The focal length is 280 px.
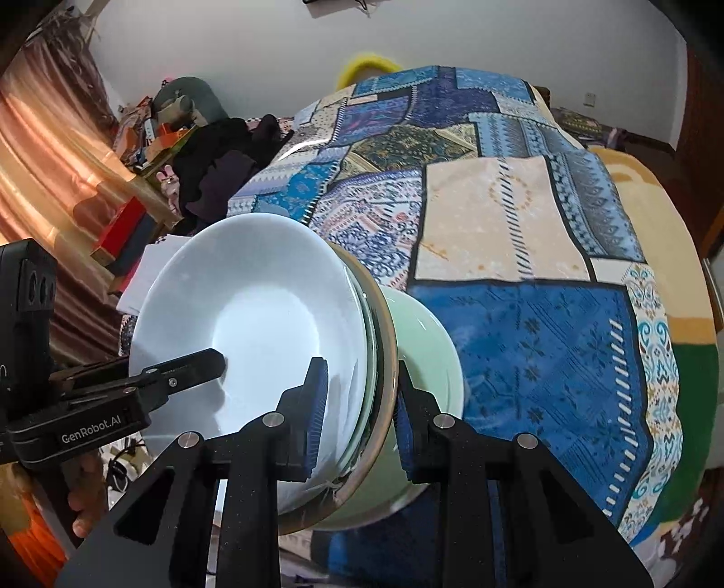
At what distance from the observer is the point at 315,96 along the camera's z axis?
4.133ft

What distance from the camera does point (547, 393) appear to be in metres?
0.156

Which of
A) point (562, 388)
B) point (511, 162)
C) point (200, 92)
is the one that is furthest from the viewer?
point (200, 92)

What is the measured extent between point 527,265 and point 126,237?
1220mm

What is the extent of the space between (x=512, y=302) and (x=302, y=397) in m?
0.183

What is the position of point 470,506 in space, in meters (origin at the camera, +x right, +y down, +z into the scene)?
(0.026, 0.045, 0.045)

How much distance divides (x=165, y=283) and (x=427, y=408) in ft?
0.510

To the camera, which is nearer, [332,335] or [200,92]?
[332,335]

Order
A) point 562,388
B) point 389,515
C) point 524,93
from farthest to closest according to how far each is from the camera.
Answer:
1. point 524,93
2. point 562,388
3. point 389,515

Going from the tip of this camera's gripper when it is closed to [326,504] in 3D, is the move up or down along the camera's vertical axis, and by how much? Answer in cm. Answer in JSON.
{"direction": "down", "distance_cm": 3.5}

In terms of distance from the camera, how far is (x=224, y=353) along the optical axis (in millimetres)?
160

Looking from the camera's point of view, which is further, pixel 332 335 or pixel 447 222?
pixel 447 222

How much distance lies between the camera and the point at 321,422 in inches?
3.62

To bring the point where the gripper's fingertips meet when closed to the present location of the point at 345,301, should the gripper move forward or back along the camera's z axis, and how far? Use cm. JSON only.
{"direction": "back", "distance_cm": 2.1}

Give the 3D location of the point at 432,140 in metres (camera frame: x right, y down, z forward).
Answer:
(0.132, -0.269, 0.404)

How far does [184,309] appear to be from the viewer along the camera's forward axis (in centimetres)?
15.2

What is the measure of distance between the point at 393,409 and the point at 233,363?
10.8 cm

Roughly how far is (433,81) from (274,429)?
0.782 meters

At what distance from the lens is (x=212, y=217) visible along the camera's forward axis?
0.620 metres

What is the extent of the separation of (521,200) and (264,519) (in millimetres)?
356

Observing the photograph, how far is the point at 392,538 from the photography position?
0.129 meters

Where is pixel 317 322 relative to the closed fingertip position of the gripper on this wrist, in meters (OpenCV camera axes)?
(-0.020, -0.025, 0.014)

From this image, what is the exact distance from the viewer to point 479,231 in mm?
263

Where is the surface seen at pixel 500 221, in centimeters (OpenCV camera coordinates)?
(15.8, -8.5, 26.5)

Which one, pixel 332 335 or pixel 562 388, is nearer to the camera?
pixel 332 335

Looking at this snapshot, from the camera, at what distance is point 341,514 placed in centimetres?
13.4

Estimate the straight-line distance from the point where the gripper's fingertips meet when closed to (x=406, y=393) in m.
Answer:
0.041
